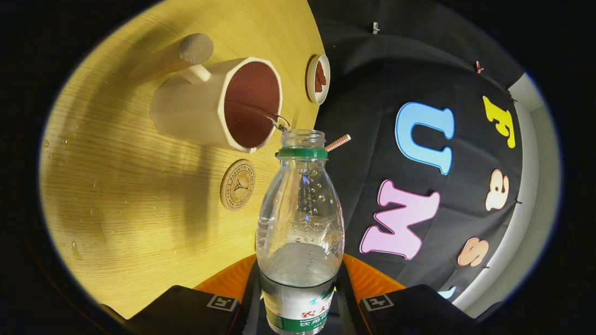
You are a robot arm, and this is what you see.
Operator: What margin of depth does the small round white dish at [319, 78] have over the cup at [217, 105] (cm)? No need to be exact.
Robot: Close to 47 centimetres.
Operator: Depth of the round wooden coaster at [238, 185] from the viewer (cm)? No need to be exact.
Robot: It's about 31 centimetres away.
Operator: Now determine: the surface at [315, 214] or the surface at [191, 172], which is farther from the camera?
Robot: The surface at [191, 172], I'd say.
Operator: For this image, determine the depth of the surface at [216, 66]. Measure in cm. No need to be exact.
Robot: Roughly 11 centimetres.
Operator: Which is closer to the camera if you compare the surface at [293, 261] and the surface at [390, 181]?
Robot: That would be the surface at [293, 261].
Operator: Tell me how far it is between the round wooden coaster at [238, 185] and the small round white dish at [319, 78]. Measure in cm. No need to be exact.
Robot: It's about 51 centimetres.
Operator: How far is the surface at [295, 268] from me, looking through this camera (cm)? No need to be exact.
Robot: The depth is 9 centimetres.
